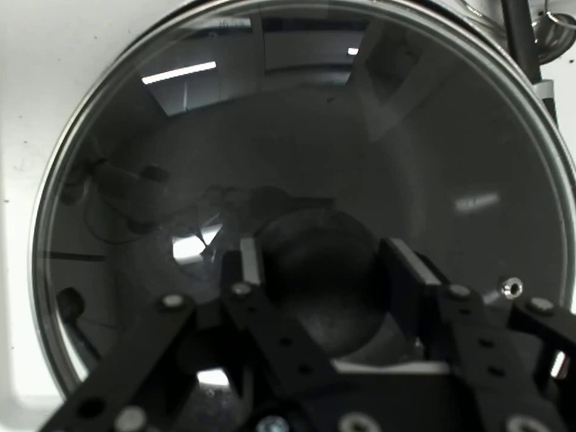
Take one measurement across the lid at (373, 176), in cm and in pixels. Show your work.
Physical size ≈ 23.2 cm
Endpoints: (39, 206), (567, 159)
Size in pixels = √((567 - 39)² + (206 - 159)²) = 530 px
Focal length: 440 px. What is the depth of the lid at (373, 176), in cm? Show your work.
Depth = focal length · physical size / size in pixels = 440 · 23.2 / 530 = 19.3 cm
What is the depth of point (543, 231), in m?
0.193
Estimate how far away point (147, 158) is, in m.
0.205
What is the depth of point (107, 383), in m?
0.089
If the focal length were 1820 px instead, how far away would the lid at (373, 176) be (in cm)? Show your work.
Depth = focal length · physical size / size in pixels = 1820 · 23.2 / 530 = 79.7 cm
